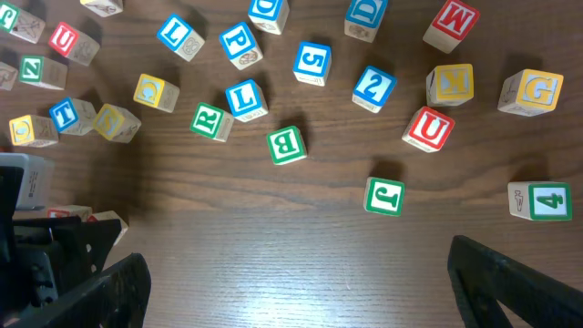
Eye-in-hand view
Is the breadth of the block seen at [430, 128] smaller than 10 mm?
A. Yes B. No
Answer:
B
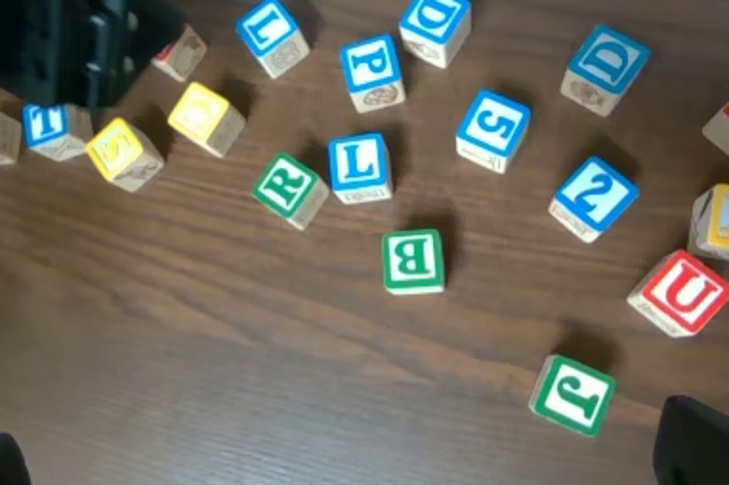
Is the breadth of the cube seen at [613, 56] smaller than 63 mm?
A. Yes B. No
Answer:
A
